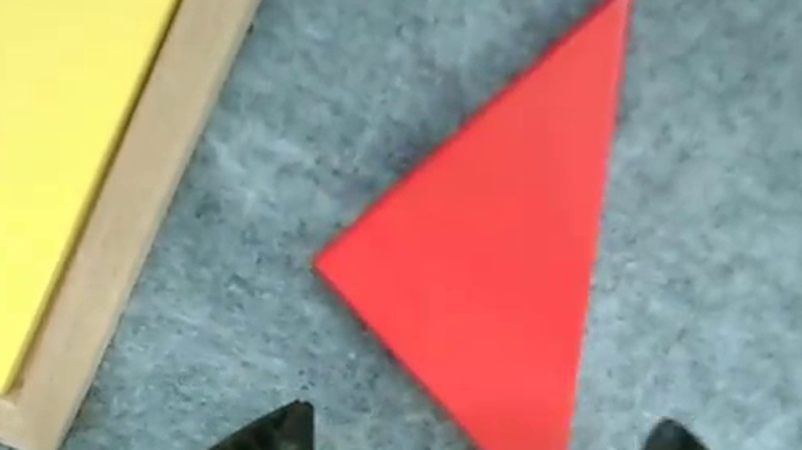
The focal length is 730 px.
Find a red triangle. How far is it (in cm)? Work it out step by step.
Position in the image: (465, 266)
Opposite edges: (358, 221), (593, 254)
Size in the image = √((593 − 358)² + (254 − 221)²) = 237 px
Real size ≈ 4.1 cm
Distance from the camera = focal length × real size / size in the image = 730 × 4.1 / 237 = 12.6 cm
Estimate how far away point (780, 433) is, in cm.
14.8
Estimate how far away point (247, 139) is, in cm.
13.0
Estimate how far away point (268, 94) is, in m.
0.128
